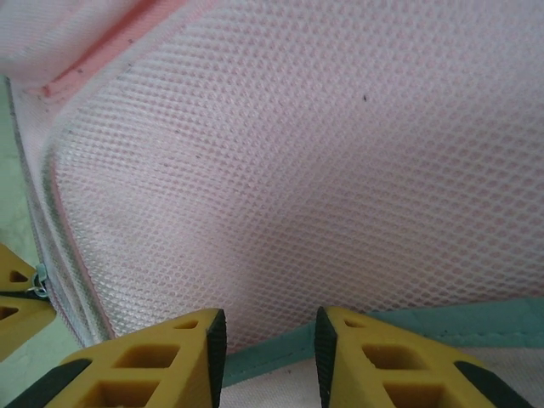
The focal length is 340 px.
Query: At what distance from the camera does the spot at (435, 43) appear?
a: 73mm
b: 157mm
c: 34mm
Result: a: 73mm
Query: What is the true 3D distance from the spot at (51, 220) to the spot at (88, 225)?
a: 28mm
b: 16mm
Result: b: 16mm
Query: For this image, determine the depth of the spot at (336, 382).
a: 40mm
b: 131mm
c: 23mm
d: 73mm
Result: d: 73mm
